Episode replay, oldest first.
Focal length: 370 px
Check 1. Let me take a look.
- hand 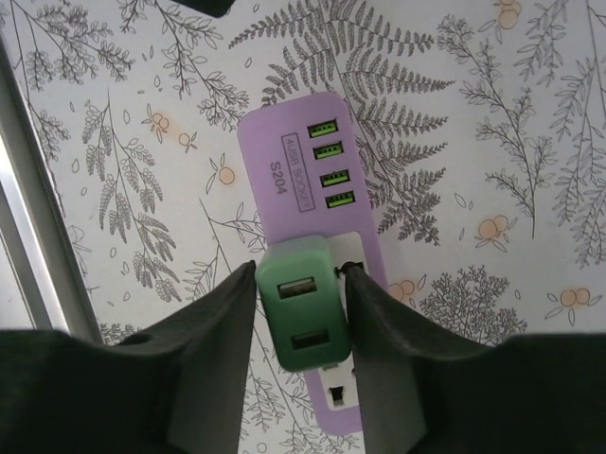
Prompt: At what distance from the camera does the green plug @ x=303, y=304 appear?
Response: Approx. 121 mm.

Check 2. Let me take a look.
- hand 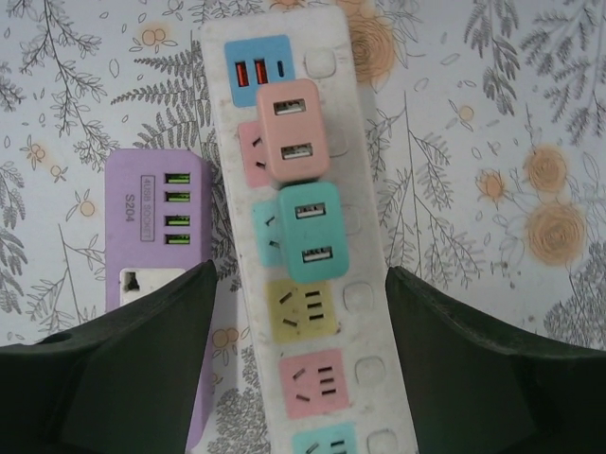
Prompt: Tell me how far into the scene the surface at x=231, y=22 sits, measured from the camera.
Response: Approx. 190 mm.

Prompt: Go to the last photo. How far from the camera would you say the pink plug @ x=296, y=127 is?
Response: Approx. 149 mm.

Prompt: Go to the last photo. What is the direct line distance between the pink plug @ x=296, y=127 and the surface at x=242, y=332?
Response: Approx. 134 mm.

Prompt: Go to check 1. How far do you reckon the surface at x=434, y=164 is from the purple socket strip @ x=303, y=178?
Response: Approx. 75 mm.

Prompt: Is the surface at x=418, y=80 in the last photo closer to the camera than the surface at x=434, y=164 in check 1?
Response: Nope.

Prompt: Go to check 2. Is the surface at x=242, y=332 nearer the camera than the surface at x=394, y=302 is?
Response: Nope.

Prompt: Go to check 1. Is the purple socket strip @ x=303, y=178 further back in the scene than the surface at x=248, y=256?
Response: Nope.

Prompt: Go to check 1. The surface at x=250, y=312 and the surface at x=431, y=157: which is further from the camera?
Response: The surface at x=431, y=157.

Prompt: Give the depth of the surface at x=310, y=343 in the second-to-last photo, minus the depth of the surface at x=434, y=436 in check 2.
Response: 27 mm.

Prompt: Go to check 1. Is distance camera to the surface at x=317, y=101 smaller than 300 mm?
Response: Yep.

